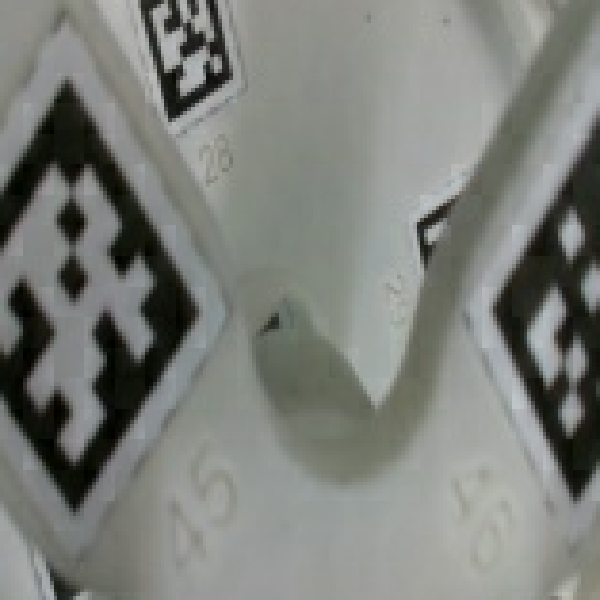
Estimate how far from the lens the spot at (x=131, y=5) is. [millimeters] 172 millimeters
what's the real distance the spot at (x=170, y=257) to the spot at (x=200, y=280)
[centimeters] 0.3 centimeters
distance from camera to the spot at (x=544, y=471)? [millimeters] 72 millimeters
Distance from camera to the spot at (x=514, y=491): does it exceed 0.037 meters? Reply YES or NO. YES
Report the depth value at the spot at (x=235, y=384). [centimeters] 6.5 centimeters
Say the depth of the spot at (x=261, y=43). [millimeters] 177 millimeters
